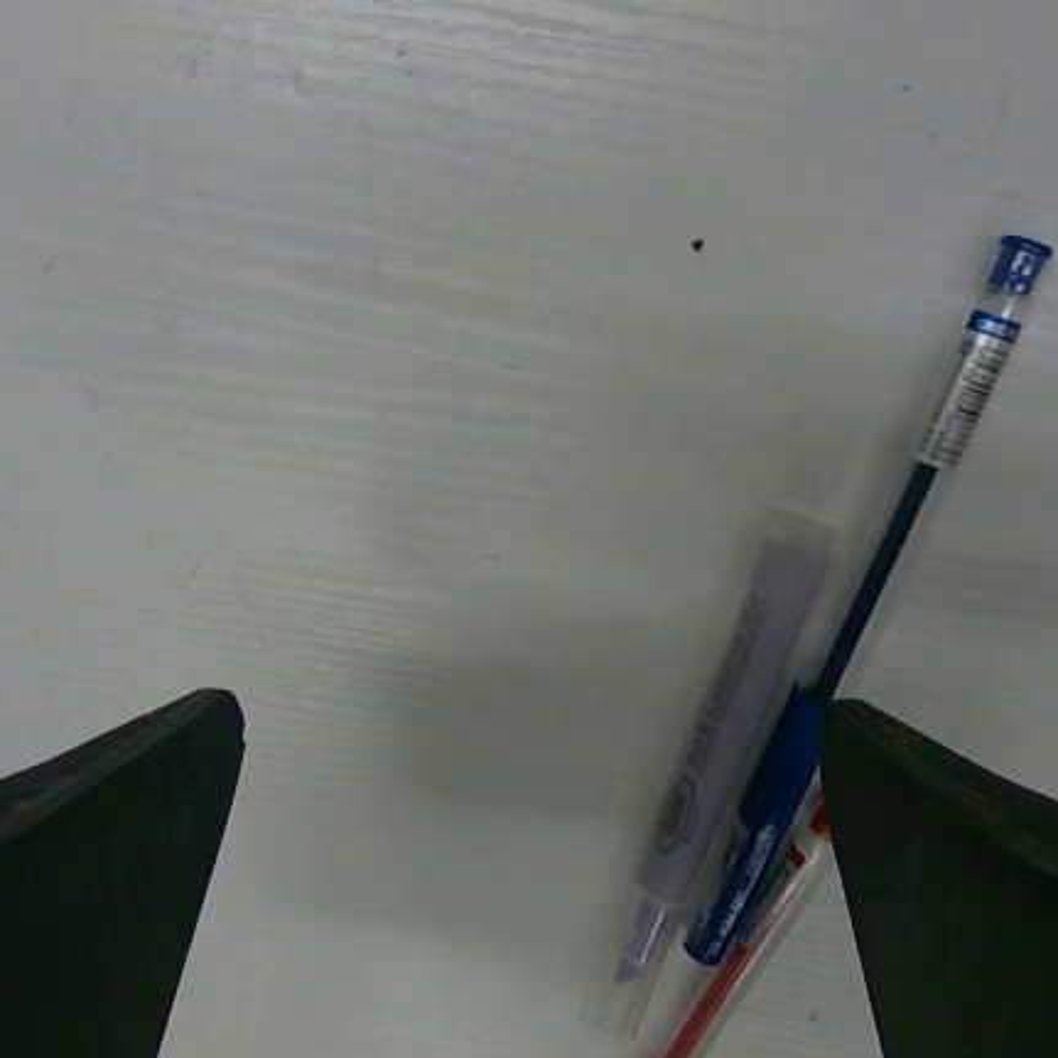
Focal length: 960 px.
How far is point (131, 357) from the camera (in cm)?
16.9
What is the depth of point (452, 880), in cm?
20.4
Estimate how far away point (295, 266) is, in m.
0.16
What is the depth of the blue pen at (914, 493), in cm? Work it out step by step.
True span ≈ 14.5 cm
Opposite edges: (700, 960), (1030, 242)
Apparent span = √((1030 − 700)² + (960 − 242)²) = 790 px
Depth = focal length × true span ÷ apparent span = 960 × 14.5 ÷ 790 = 17.6 cm
